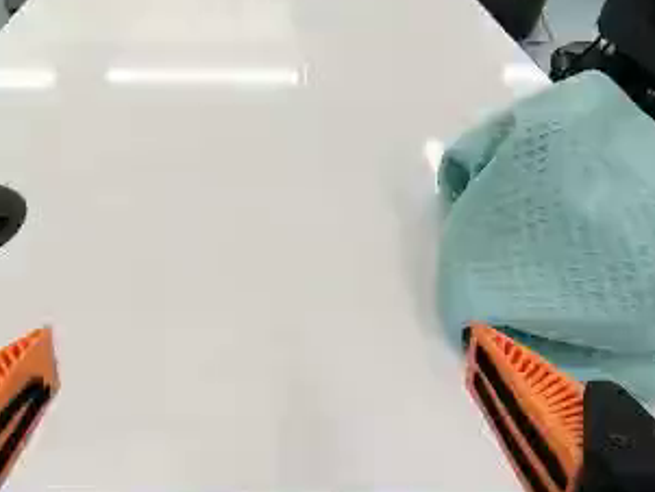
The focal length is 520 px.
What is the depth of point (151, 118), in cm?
46.1
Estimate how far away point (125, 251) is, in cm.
33.8
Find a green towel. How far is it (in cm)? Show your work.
Location: (595, 240)
Opposite edges: (513, 108), (650, 397)
Size in pixels = √((650 - 513)² + (397 - 108)²) = 320 px
Real size ≈ 16.7 cm
Distance from the camera = focal length · real size / size in pixels = 520 · 16.7 / 320 = 27.1 cm
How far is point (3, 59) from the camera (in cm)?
55.5
